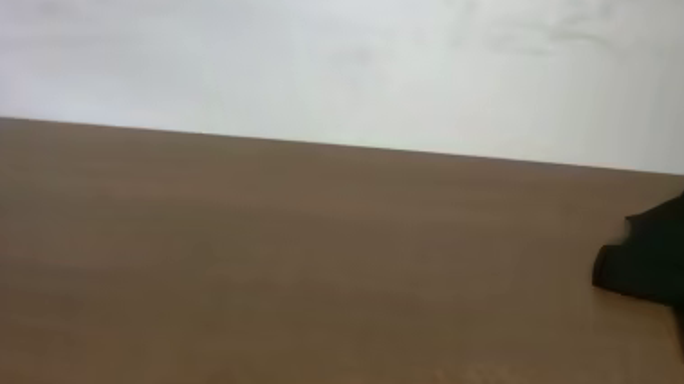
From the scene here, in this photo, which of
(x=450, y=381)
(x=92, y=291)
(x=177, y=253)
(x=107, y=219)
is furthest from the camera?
(x=107, y=219)

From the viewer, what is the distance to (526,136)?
58.9cm

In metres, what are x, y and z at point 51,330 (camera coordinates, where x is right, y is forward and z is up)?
(-0.172, 0.374, -0.084)

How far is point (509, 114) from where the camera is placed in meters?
0.582

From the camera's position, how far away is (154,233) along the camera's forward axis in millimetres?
472

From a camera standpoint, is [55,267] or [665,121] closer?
[55,267]

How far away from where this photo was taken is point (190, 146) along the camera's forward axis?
62.4cm

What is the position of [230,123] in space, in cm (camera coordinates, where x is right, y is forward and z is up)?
(-11.4, 64.5, 7.1)

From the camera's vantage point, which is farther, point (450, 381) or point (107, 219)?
point (107, 219)

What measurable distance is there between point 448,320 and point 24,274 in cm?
28.7

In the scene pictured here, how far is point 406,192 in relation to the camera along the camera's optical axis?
1.751ft

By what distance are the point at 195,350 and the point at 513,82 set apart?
388 mm

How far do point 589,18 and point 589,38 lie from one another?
0.060 feet

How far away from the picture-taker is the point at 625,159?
1.900 feet

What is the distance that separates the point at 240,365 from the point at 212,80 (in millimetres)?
362

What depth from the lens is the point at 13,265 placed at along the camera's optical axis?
0.437m

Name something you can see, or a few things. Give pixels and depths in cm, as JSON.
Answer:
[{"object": "tabletop", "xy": [307, 264], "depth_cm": 43.3}]

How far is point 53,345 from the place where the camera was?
0.362 m
